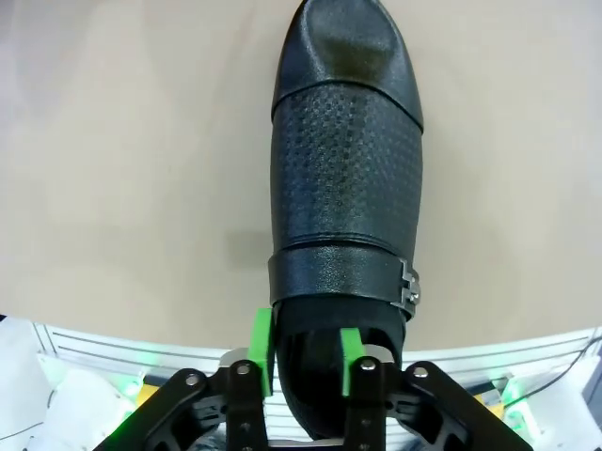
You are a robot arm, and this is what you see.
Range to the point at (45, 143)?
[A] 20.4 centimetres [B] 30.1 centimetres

A

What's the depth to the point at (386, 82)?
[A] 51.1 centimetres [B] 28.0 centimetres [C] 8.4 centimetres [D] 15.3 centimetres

D

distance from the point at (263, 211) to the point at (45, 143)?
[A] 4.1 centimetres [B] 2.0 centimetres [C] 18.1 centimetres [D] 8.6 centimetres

C

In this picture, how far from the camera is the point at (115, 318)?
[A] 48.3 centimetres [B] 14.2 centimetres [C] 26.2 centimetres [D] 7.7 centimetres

C

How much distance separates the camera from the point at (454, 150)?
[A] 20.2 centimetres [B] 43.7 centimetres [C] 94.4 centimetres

A

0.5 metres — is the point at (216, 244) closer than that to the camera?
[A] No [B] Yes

B

